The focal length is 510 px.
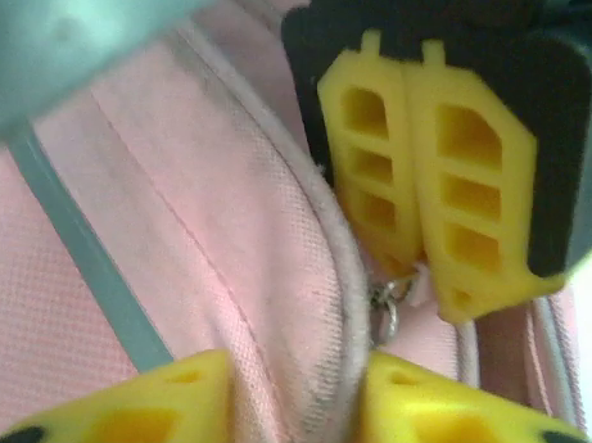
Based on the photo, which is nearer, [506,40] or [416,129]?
[506,40]

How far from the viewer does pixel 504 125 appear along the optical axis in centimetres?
6.8

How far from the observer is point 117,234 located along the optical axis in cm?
12.3

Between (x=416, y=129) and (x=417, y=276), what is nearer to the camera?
(x=416, y=129)

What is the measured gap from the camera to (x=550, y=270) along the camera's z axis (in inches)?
3.07

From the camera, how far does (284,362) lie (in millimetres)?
93

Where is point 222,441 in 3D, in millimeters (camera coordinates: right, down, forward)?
(-12, 35, 83)

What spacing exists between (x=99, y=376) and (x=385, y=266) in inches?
2.81

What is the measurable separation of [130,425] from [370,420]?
3.5 centimetres

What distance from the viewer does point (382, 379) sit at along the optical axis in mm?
82

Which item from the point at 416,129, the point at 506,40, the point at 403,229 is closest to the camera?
the point at 506,40

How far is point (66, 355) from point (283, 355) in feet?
0.193

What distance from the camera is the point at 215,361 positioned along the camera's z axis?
0.088m

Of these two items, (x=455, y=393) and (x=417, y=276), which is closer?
(x=455, y=393)

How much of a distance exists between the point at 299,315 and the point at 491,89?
1.95 inches

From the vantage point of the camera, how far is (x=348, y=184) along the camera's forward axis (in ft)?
0.340

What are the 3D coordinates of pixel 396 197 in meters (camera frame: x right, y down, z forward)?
(0.019, -0.005, 0.097)

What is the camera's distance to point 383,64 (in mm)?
78

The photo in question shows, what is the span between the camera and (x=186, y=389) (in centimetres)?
7.8

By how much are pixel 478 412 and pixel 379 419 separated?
0.047 ft

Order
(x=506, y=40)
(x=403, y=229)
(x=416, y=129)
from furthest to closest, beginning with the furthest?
(x=403, y=229), (x=416, y=129), (x=506, y=40)

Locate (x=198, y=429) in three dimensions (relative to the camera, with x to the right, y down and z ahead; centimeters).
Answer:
(-1.3, 2.7, 6.7)
